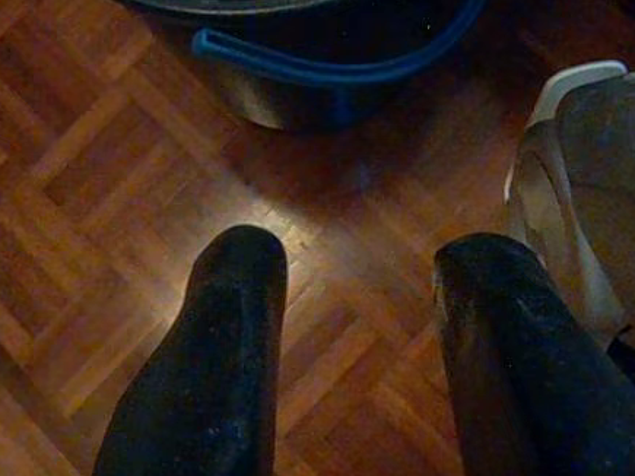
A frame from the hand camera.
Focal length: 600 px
Length of the straight line joining the surface at (622, 142) and the surface at (445, 117) (inches)? Leave out the unit.
14.7
From where the camera is, is the surface at (375, 210) the more distant one compared to the surface at (622, 142)? (yes/no)
yes
Any idea how far the surface at (561, 21) is from the surface at (314, 421) (inches)? Leave out the unit.
15.8
